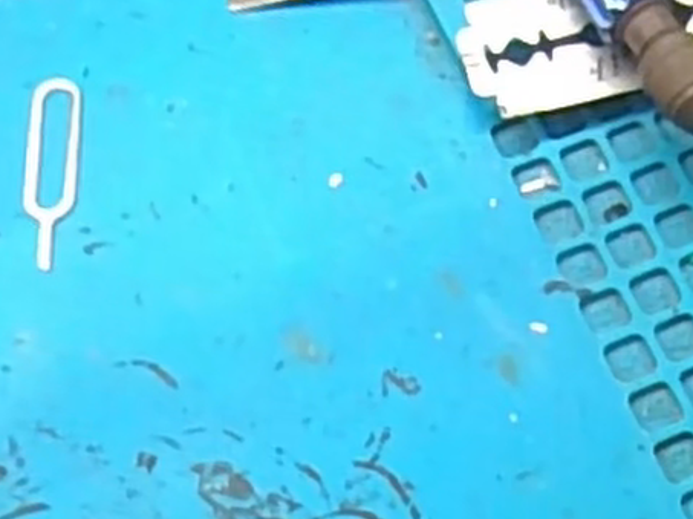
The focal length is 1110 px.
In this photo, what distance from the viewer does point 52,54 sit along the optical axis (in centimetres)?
18.8

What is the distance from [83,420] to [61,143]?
0.152ft

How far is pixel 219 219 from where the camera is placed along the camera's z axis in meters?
0.172

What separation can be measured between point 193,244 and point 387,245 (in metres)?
0.029

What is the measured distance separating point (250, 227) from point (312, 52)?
33 mm

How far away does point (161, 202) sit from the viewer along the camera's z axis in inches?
6.84

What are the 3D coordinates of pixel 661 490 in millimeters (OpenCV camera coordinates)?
(43, 31, 146)

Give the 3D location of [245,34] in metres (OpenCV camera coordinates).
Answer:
(-0.016, -0.036, 0.187)

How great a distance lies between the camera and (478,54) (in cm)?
17.5

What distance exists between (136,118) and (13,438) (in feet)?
0.177

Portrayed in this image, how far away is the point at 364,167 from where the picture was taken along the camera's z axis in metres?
0.173

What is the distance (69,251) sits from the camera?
17.2 centimetres

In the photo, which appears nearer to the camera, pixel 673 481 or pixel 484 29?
pixel 673 481

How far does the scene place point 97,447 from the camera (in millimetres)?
158

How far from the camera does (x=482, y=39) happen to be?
176mm

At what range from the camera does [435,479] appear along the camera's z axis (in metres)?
0.151

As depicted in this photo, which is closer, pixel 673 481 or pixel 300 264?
pixel 673 481

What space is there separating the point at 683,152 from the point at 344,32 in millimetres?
57

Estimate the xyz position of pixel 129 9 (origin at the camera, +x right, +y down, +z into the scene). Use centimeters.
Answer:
(-3.5, -4.0, 19.1)

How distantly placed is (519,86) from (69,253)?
2.86 inches
